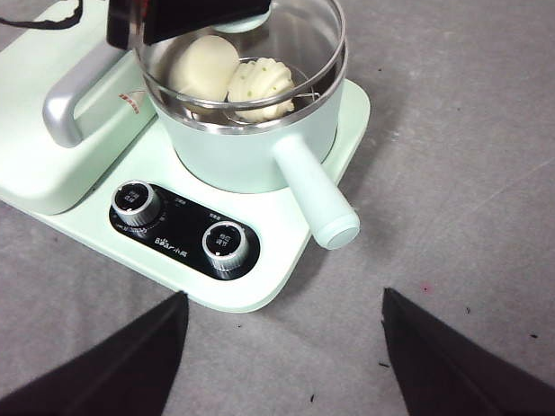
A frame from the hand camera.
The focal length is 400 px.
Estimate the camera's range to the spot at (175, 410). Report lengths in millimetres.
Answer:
316 millimetres
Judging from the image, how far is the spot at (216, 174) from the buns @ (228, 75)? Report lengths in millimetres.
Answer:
83 millimetres
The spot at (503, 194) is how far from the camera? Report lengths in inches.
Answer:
15.6 inches
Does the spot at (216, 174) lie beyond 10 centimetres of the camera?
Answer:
yes
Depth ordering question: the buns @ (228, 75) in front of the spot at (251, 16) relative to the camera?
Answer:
no
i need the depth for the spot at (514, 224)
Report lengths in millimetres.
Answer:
379 millimetres
